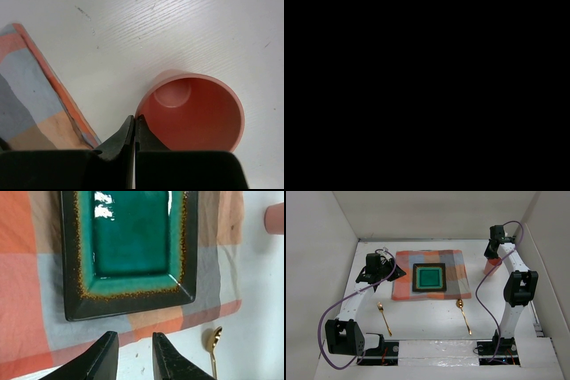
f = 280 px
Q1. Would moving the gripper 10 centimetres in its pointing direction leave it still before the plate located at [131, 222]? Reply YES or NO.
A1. YES

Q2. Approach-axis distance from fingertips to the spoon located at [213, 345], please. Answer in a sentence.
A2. Looking down the gripper's axis, the fingertips are behind the spoon located at [213, 345] by 17.4 centimetres.

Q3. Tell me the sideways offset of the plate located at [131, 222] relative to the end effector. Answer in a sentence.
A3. The left/right gap between the gripper fingers and the plate located at [131, 222] measures 0.9 centimetres to the left.

